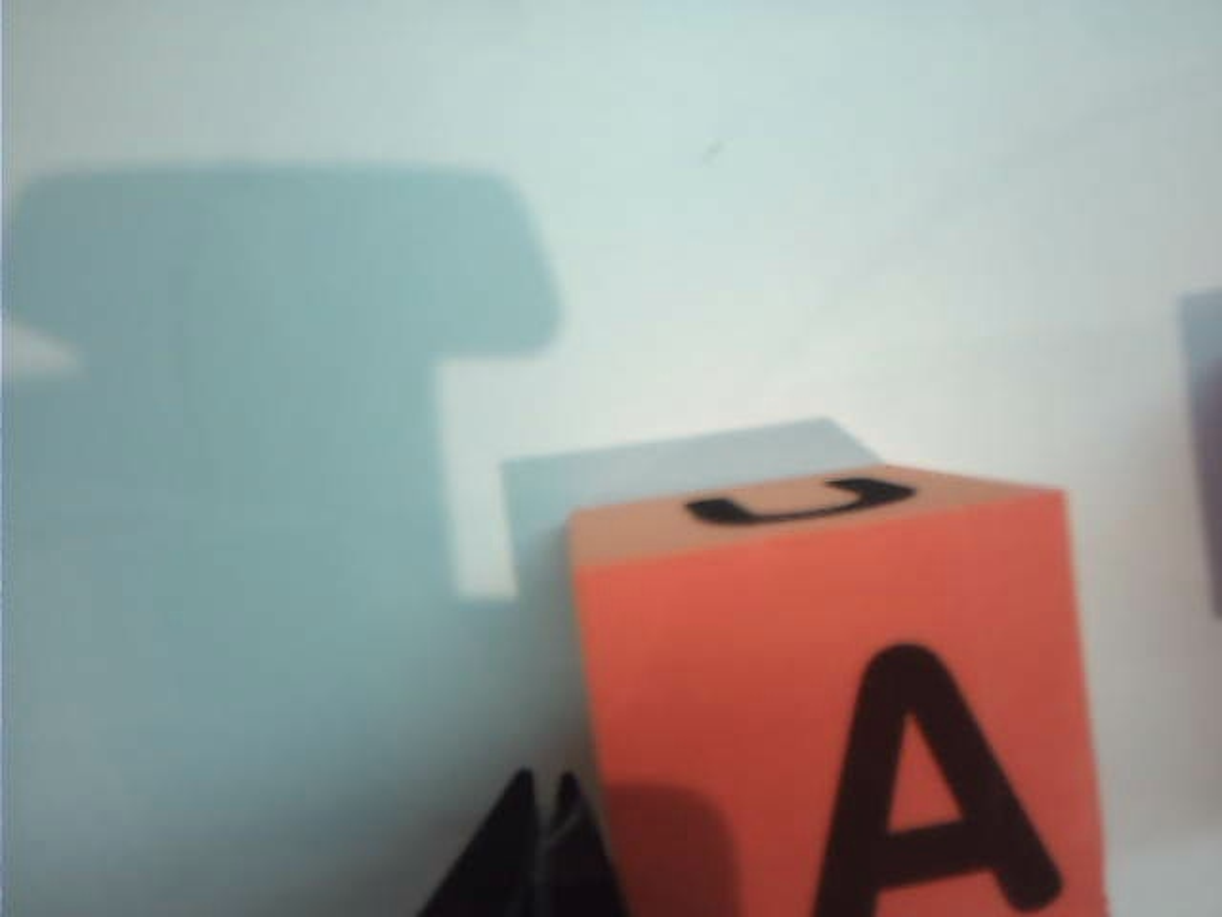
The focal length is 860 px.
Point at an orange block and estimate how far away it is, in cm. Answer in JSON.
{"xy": [837, 692], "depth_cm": 8.3}
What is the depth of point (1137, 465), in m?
0.135
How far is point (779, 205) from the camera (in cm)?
13.2
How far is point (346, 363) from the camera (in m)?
0.135
